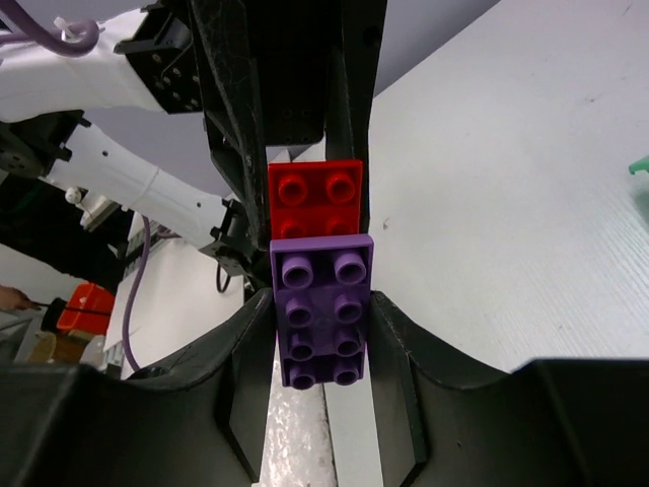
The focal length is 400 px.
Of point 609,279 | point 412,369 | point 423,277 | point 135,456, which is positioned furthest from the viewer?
point 423,277

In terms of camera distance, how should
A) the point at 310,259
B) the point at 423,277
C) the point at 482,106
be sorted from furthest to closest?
1. the point at 482,106
2. the point at 423,277
3. the point at 310,259

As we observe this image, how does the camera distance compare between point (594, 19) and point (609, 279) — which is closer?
point (609, 279)

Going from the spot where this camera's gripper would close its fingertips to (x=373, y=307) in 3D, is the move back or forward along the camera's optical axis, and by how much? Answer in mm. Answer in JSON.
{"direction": "back", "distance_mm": 26}

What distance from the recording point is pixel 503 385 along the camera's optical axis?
0.133ft

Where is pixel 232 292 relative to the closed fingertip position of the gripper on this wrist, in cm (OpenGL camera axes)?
(-15.4, -6.8, -54.9)

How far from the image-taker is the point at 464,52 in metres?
0.617

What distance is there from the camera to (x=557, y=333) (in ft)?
1.149

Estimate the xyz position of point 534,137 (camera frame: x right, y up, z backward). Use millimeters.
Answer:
(249, 121, -461)

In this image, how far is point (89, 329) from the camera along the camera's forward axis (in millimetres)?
2464

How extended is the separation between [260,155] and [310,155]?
621 mm

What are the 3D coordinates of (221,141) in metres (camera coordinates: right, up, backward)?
(-0.050, 0.050, -0.200)

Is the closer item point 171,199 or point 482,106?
point 171,199

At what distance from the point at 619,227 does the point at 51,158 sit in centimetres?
55.5

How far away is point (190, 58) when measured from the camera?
10.20 inches

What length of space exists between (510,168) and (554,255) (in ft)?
0.412

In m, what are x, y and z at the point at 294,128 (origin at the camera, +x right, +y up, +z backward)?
(-0.014, 0.059, -0.209)

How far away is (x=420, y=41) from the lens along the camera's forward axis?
69.2cm

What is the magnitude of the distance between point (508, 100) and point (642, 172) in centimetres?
19.5

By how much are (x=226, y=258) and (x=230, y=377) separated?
469 mm

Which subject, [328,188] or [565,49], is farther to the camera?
[565,49]

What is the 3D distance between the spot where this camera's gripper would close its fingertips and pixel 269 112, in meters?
0.103

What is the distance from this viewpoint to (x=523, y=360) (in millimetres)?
357

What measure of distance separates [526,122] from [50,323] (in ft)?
9.996

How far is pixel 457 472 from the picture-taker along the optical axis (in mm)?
56

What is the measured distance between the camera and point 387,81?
736 mm

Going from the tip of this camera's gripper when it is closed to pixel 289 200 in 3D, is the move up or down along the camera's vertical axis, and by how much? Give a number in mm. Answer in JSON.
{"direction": "up", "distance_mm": 35}
